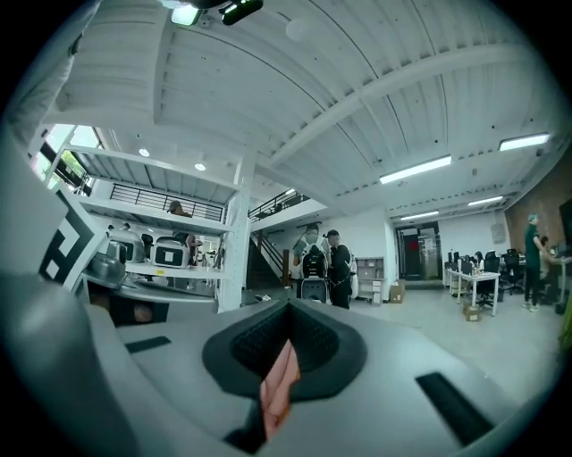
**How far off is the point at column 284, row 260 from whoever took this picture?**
Looks like 455 centimeters.

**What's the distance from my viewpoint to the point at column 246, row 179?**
Approximately 184 centimeters.

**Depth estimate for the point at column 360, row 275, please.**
Approximately 371 centimeters.

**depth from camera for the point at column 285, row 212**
481 centimeters.

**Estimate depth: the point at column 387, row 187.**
274 centimeters, roughly.

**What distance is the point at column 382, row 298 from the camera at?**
I'd say 307 centimeters.

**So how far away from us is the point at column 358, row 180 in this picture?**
Somewhere near 270 centimeters.

